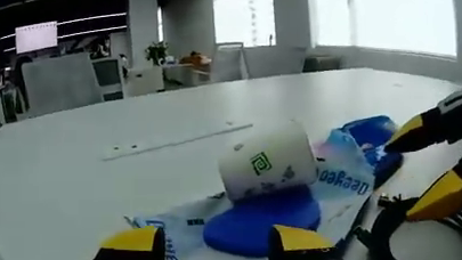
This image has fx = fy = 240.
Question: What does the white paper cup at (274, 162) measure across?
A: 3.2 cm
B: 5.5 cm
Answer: B

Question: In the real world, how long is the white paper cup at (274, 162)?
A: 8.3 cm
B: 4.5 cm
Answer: A

